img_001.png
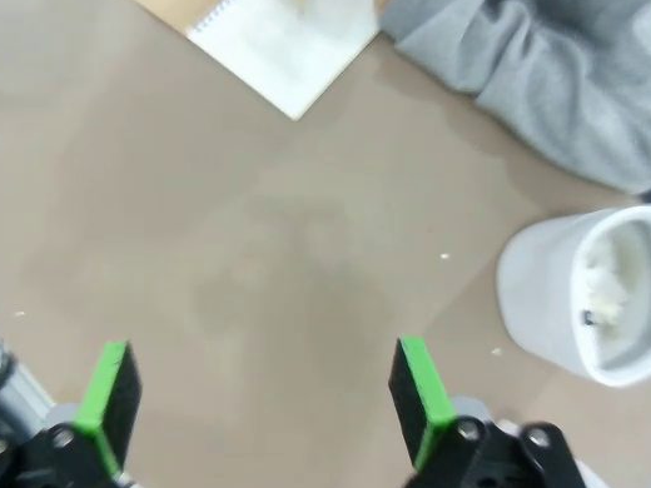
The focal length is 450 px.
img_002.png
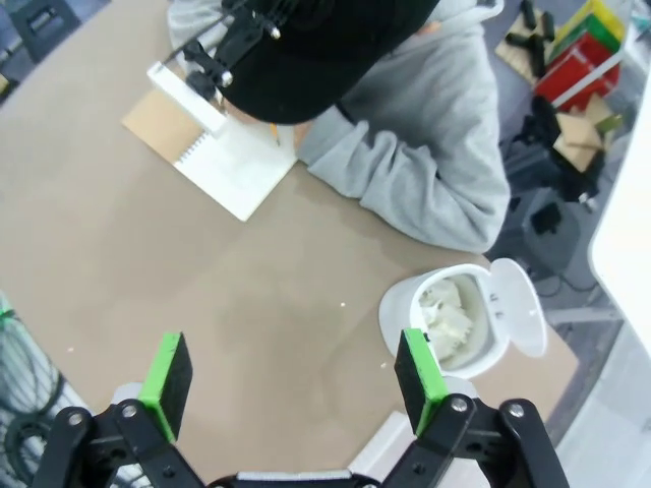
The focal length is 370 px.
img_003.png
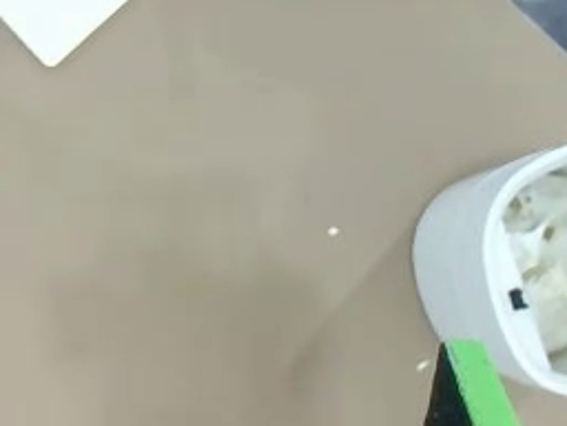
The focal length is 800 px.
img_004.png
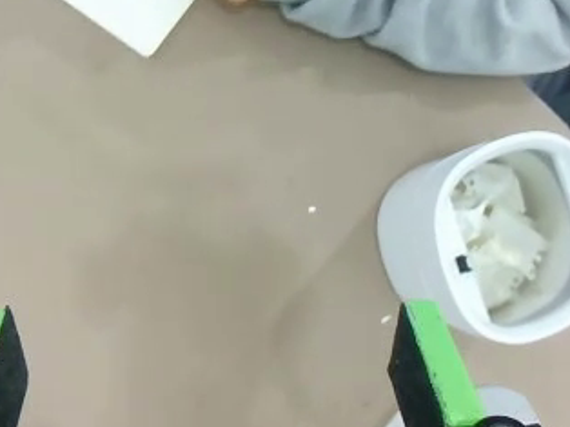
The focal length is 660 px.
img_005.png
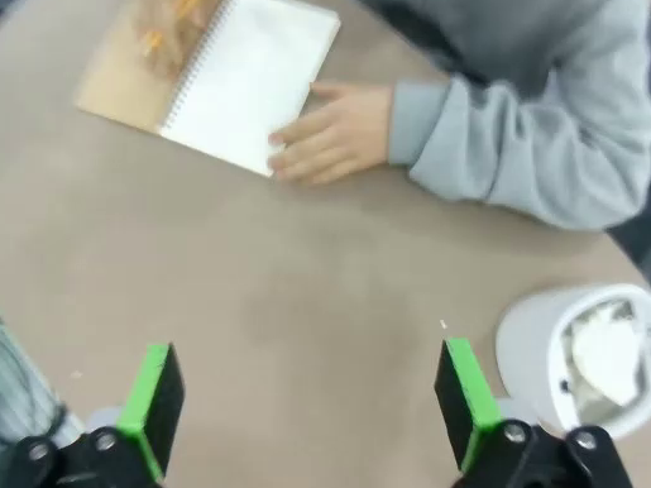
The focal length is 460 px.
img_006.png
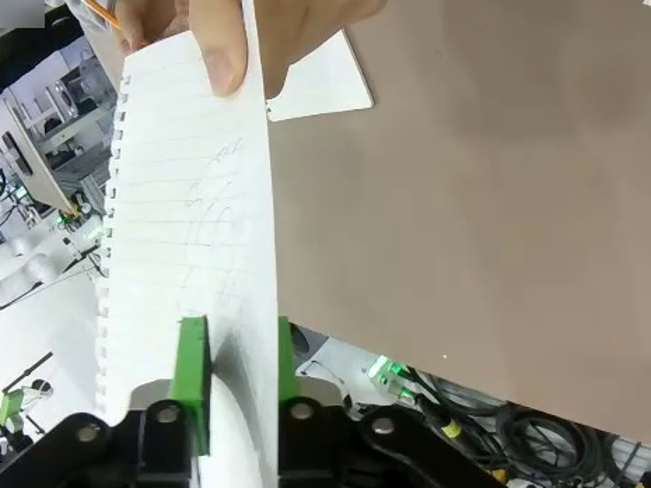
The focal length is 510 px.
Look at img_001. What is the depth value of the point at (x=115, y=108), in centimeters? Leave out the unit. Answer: 40.4
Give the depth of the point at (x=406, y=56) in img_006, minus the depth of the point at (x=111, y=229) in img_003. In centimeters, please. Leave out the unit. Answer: -17.2
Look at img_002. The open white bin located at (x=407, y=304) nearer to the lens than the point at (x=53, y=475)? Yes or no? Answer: no
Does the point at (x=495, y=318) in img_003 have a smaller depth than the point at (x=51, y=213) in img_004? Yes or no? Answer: yes
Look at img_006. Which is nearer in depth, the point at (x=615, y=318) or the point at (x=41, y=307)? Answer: point at (x=615, y=318)
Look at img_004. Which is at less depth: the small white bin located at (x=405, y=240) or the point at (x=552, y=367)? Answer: small white bin located at (x=405, y=240)
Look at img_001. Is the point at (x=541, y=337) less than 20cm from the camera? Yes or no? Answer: no
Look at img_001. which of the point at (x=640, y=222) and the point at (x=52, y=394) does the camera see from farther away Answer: point at (x=52, y=394)
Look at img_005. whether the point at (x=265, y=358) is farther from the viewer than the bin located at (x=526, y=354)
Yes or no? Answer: yes
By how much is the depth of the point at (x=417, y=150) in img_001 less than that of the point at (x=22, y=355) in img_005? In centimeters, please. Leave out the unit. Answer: 20.4
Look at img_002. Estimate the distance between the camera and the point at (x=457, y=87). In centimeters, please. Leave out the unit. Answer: 44.9
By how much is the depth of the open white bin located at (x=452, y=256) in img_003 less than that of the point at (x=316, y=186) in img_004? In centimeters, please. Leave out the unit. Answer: 7.8
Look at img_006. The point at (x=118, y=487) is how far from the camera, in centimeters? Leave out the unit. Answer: 9.2
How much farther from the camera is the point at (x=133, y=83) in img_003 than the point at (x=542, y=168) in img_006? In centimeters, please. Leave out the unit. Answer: 19.9
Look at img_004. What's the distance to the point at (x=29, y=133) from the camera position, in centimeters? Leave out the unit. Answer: 50.1
